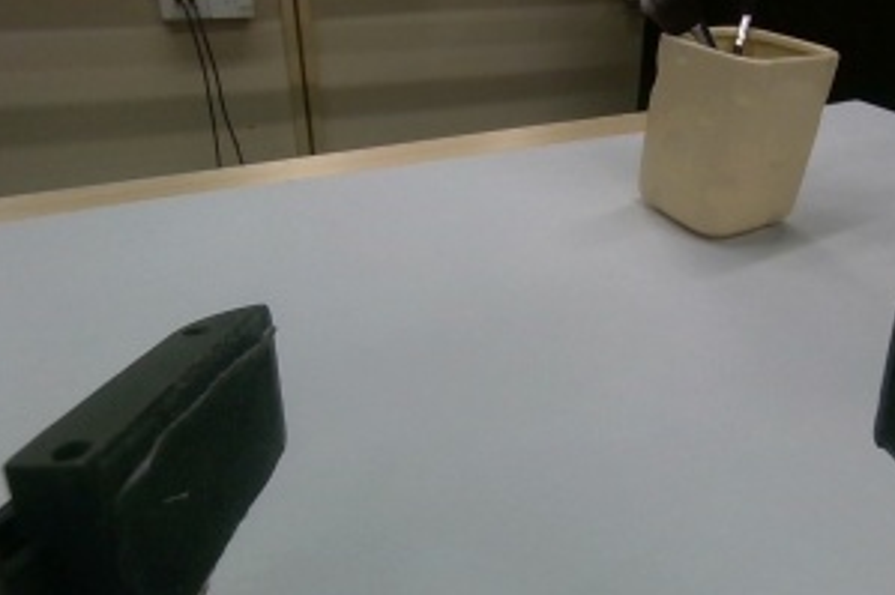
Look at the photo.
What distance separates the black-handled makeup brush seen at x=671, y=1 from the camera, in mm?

The depth is 364 mm.

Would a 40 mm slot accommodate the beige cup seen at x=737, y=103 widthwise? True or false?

false

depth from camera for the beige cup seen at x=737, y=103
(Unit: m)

Looks like 0.348 m.

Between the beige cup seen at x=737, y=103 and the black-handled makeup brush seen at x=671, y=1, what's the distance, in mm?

About 71 mm apart.

